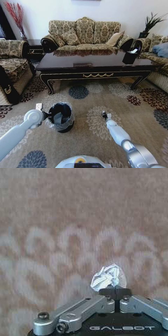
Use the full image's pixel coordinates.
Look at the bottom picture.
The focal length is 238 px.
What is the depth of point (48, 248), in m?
0.28
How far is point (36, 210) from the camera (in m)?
0.33
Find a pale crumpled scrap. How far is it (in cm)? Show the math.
Pixel: (107, 275)
Edges: (91, 279), (124, 275)
Apparent span = sqrt((124 - 91)^2 + (279 - 275)^2) = 33 px
Real span: about 3.3 cm
Distance from the camera = focal length * real span / apparent span = 238 * 3.3 / 33 = 23.8 cm
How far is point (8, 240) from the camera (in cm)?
28.1
